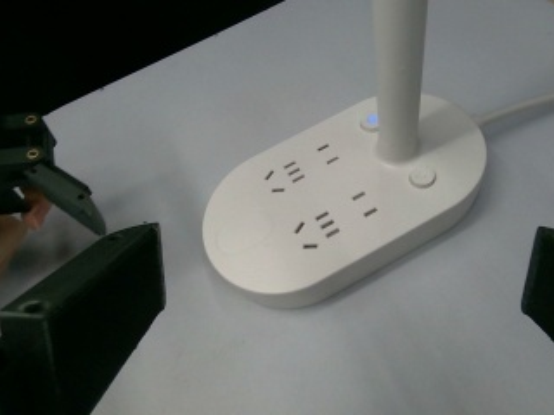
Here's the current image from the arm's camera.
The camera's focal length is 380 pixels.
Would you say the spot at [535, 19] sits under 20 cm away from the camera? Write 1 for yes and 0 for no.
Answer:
0
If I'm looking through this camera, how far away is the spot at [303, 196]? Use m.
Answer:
0.23
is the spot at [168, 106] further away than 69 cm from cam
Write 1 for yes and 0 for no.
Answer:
0
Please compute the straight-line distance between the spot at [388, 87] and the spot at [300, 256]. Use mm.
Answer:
98
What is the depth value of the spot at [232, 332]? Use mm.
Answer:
225
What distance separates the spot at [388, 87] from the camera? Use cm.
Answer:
17
